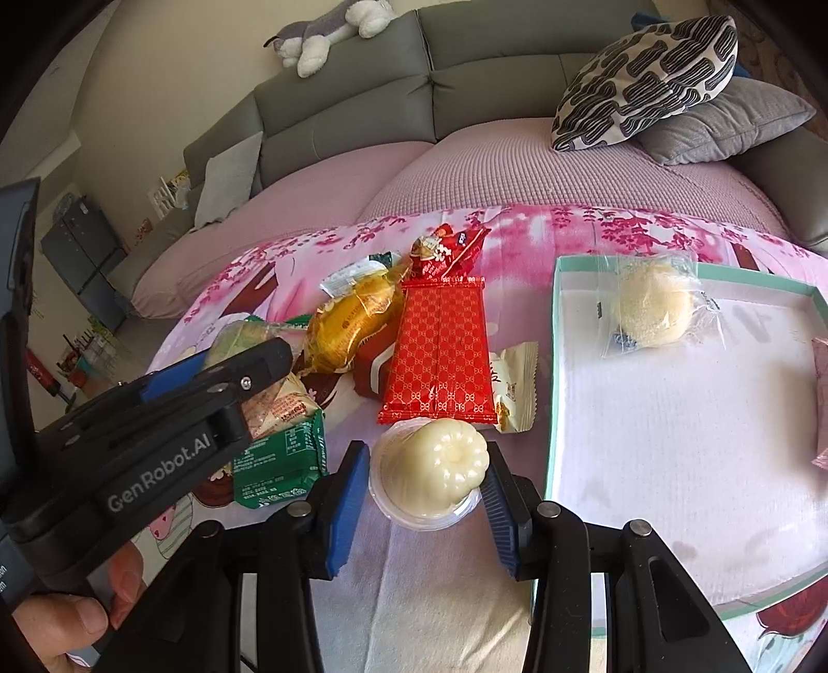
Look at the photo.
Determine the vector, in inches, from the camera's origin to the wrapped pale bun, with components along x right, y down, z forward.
5.3, -1.4, 5.8
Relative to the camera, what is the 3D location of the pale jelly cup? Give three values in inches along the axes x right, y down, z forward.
0.2, 1.3, 3.7
